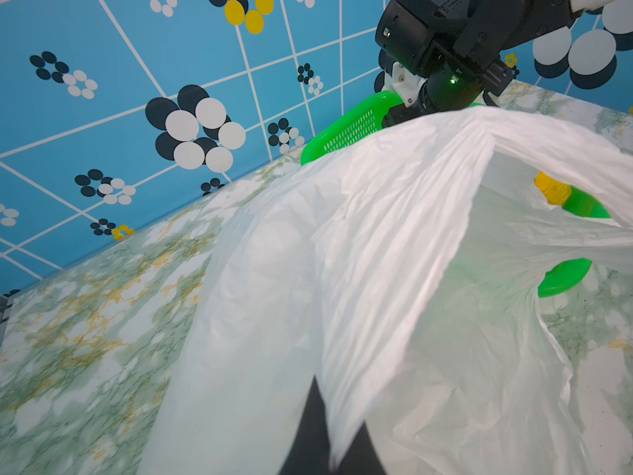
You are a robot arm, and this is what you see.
Which of these is closer to the viewer: the surface at (571, 159) or the surface at (582, 102)?
Answer:
the surface at (571, 159)
Which of these is closer to the viewer: the surface at (599, 344) or the surface at (173, 23)?
Answer:
the surface at (599, 344)
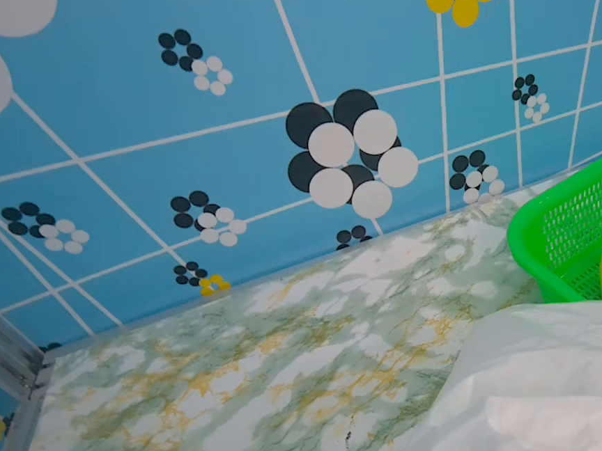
Which of these is closer to the viewer: the surface at (553, 255) or the surface at (557, 172)?
Answer:
the surface at (553, 255)
Which of these is closer to the viewer: the surface at (173, 334) or the surface at (137, 58)?
Answer:
the surface at (137, 58)
